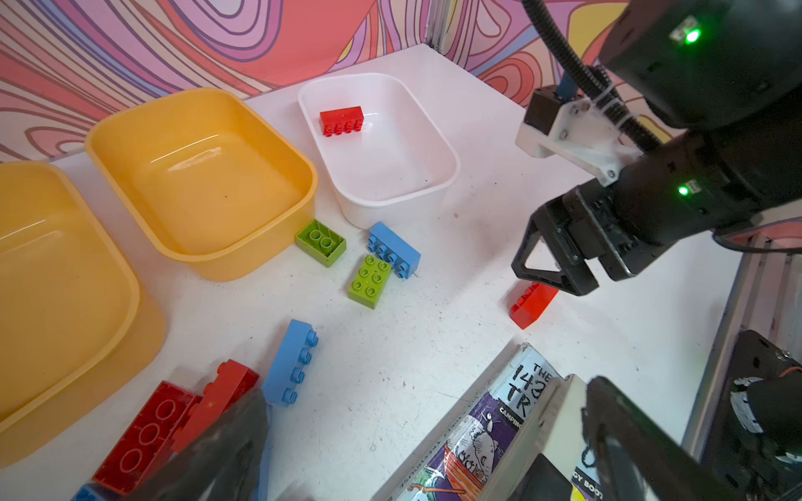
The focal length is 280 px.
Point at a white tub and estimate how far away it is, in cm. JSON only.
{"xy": [391, 164], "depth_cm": 43.0}
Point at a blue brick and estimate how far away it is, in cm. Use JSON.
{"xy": [394, 251], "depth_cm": 31.4}
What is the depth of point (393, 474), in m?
0.236
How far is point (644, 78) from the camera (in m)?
0.134
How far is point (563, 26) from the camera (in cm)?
51.1
